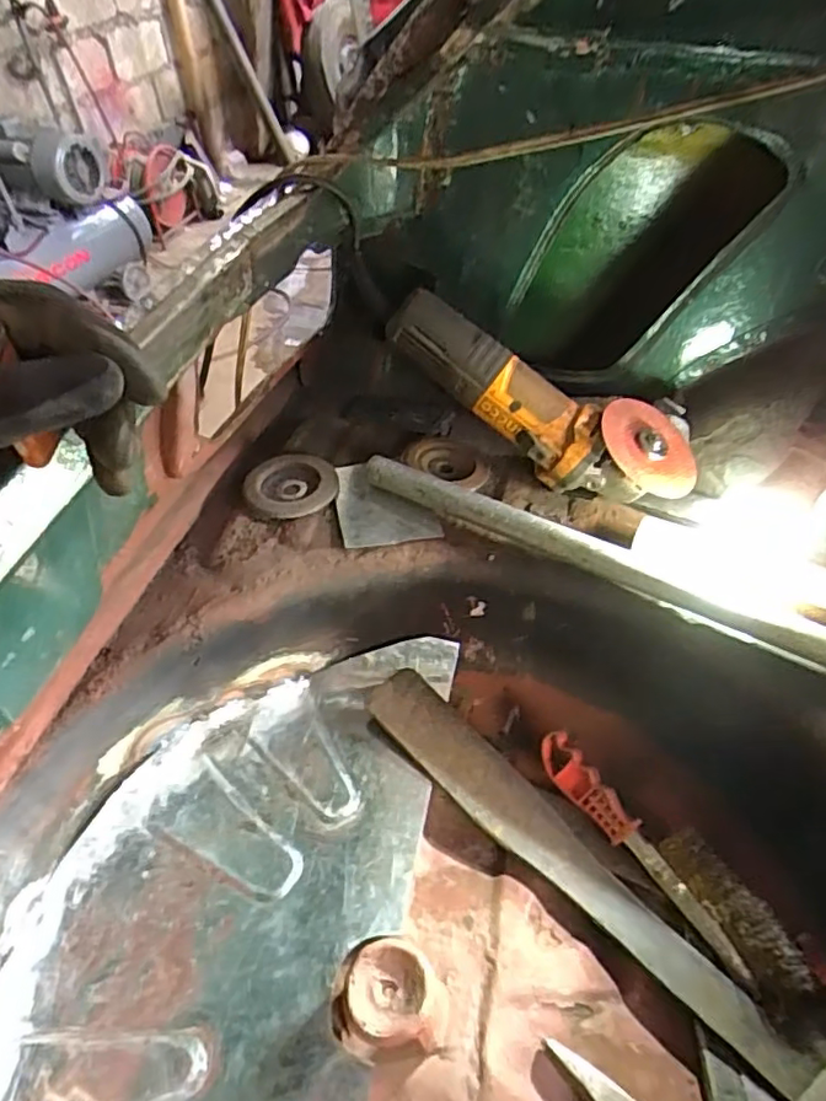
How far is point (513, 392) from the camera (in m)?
0.57
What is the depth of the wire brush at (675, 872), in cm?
51.6
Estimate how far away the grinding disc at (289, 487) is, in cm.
64.5
